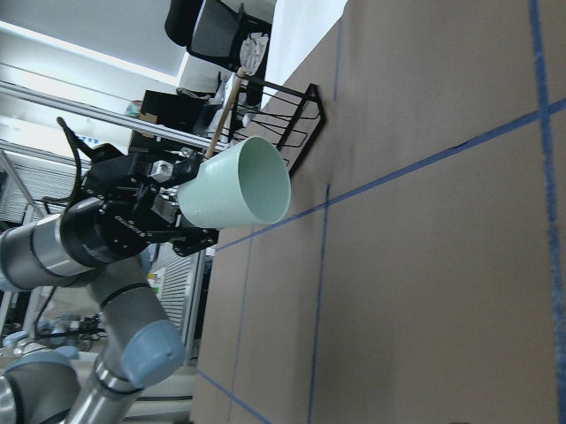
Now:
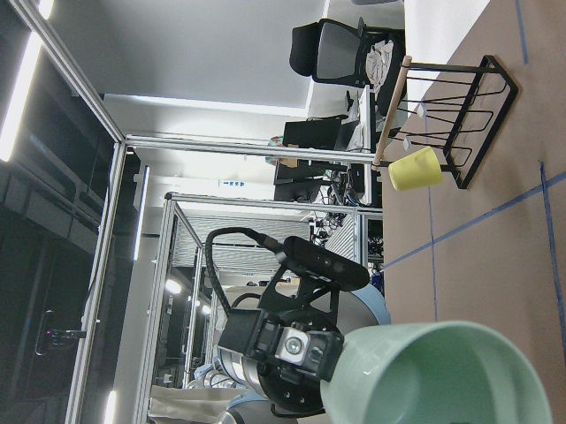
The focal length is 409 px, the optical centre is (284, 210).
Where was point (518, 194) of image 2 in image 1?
[311, 207]
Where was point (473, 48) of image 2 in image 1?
[305, 74]
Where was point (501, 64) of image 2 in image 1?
[320, 94]
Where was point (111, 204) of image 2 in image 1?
out of view
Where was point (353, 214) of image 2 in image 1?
hidden
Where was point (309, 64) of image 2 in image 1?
[185, 33]
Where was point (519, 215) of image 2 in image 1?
[308, 224]
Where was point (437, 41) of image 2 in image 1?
[292, 53]
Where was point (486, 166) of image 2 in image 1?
[296, 178]
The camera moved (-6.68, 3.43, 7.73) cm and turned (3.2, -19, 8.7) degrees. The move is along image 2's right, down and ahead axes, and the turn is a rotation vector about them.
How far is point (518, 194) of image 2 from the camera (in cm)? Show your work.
Match in image 1: (311, 207)
Lens distortion: small
Corrected for the turn = (311, 207) rotated by (-3.2, 19, -8.7) degrees = (456, 215)
Parallax in x = 456 - 518 = -62 px
Pixels from centre = 456 - 284 = 172 px
Depth = (focal length * move right - pixels from centre * move ahead) / parallax = (409 * (-6.68) - 172 * 7.73) / (-62) = (-2732.12 - 1329.56) / (-62) = -4061.68 / (-62) = 65.5 cm
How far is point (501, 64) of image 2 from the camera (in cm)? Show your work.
Match in image 1: (320, 94)
Lens distortion: small
Corrected for the turn = (320, 94) rotated by (-3.2, 19, -8.7) degrees = (446, 95)
Parallax in x = 446 - 501 = -55 px
Pixels from centre = 446 - 284 = 162 px
Depth = (focal length * move right - pixels from centre * move ahead) / parallax = (409 * (-6.68) - 162 * 7.73) / (-55) = (-2732.12 - 1252.26) / (-55) = -3984.38 / (-55) = 72.4 cm
